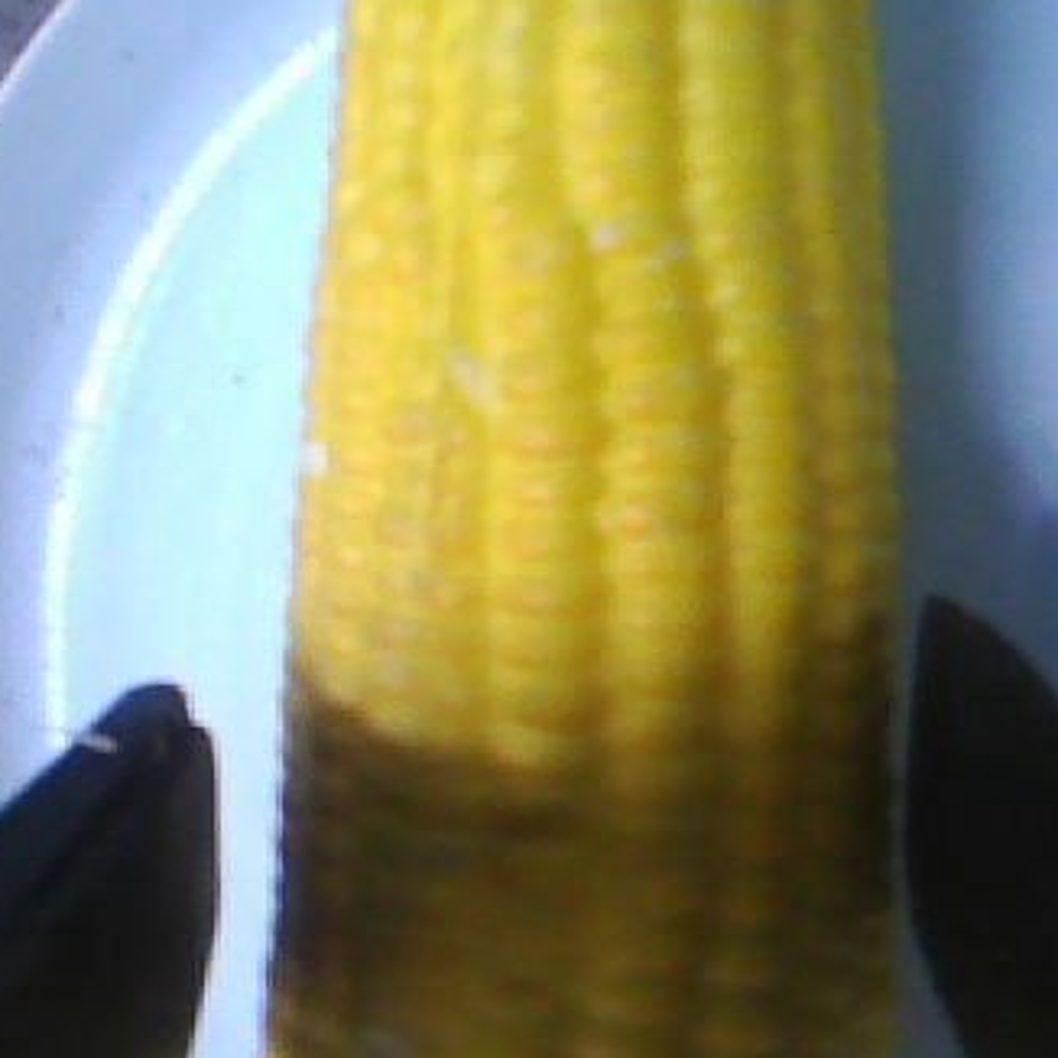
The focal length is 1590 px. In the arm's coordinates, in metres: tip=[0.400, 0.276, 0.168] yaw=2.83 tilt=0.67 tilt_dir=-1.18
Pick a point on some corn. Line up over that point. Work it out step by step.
Corn: pixel (589, 933)
Going straight down, the gripper lands at: (578, 790)
Offset right in the picture ≈ 0.006 m
Offset up in the picture ≈ -0.008 m
Picture right, in the arm's axes = (cos(yaw), sin(yaw)) = (cos(2.83), sin(2.83)) = (-0.952, 0.307)
Picture up, in the arm's axes = (-sin(yaw), cos(yaw)) = (-0.307, -0.952)
Move = offset right · picture right + offset up · picture up = 0.006 · (-0.952, 0.307) + (-0.008) · (-0.307, -0.952) = (-0.003, 0.009) m
Goal = tip + move = (0.400, 0.276) + (-0.003, 0.009) = (0.397, 0.285) m
Distance to move = √((-0.003)² + 0.009²) = 0.009 m
Lined up already (within 0.02 m)? 0.009 < 0.02, so yes
